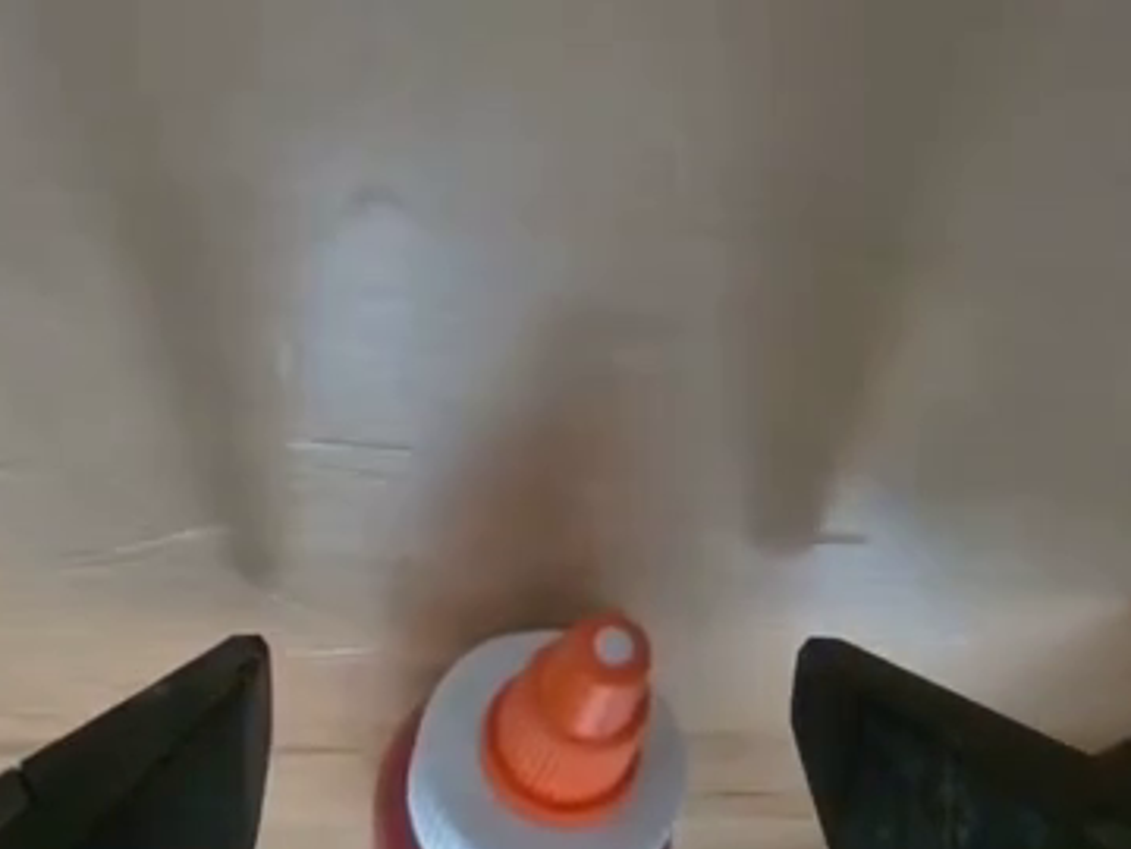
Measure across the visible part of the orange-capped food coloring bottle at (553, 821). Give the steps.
Real size ≈ 3.2 cm
Edges: (375, 812), (670, 828)
Apparent size = √((670 - 375)² + (828 - 812)²) = 295 px
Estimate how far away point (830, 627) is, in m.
0.111
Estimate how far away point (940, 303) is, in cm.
6.7
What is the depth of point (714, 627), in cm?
11.1
